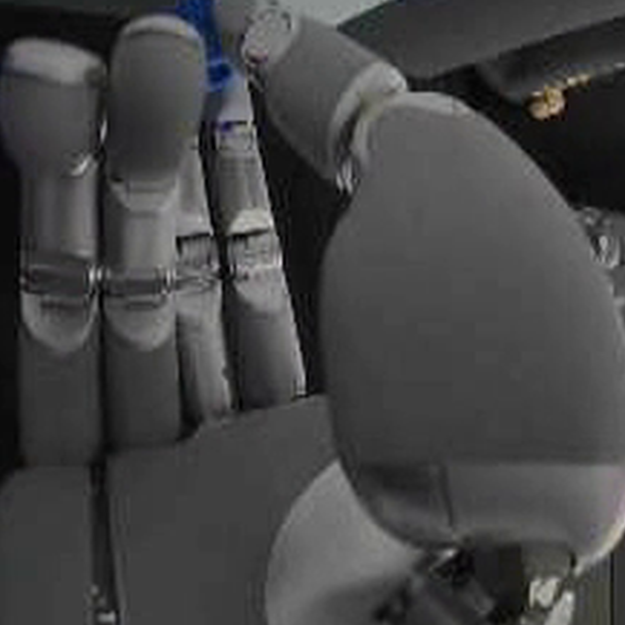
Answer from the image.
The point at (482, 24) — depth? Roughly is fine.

~0.35 meters

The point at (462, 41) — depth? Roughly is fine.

~0.41 meters

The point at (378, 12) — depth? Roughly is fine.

~0.26 meters

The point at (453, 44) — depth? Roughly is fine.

~0.42 meters

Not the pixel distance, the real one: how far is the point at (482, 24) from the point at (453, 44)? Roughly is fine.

~0.07 meters

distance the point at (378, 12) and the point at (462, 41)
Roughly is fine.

~0.22 meters

